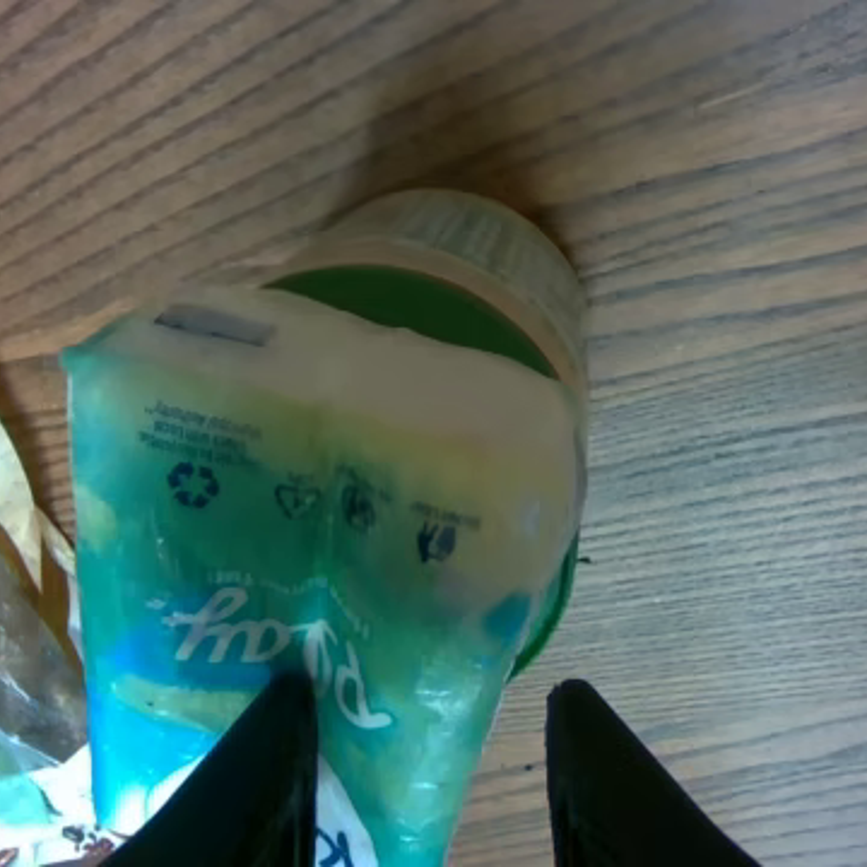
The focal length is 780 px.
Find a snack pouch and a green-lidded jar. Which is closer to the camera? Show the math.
Snack pouch: pixel (326, 466), depth ≈ 7.9 cm
Green-lidded jar: pixel (432, 263), depth ≈ 11.5 cm
Comparison: 7.9 < 11.5
Closer: snack pouch
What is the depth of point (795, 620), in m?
0.203
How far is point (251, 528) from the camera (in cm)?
7.9
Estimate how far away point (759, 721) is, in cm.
22.1
